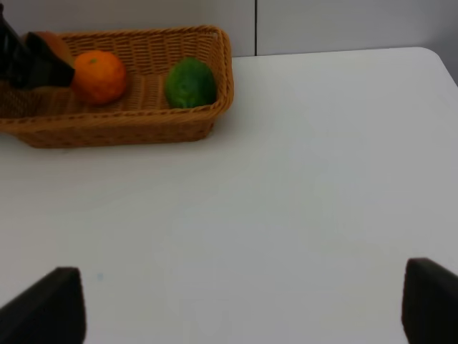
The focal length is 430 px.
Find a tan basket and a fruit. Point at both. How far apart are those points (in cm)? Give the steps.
Tan basket: at (51, 120), depth ~ 47.9 cm
Fruit: at (189, 82), depth ~ 51.0 cm
Offset in the image plane ~ 15.6 cm
Depth offset = 51.0 - 47.9 = 3.1 cm
Distance = sqrt(offset in the image plane**2 + depth offset**2) = sqrt(15.6**2 + 3.1**2) = 15.9 cm
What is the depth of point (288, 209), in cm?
45.9
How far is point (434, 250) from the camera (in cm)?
41.7
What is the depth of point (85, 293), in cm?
40.2
